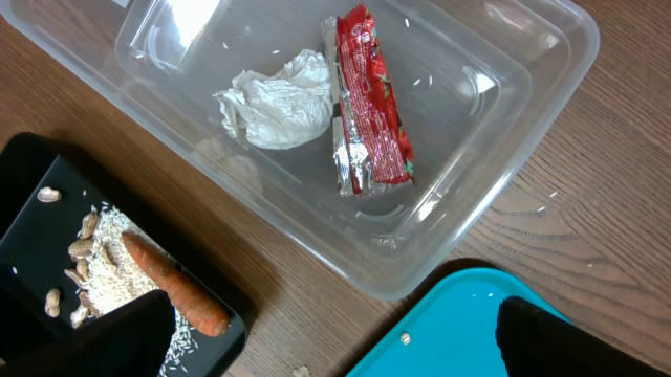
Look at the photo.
Prompt: the orange carrot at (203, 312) relative to the jaws, all three axes please
Response: Left 11.2 cm / down 14.9 cm / forward 14.2 cm

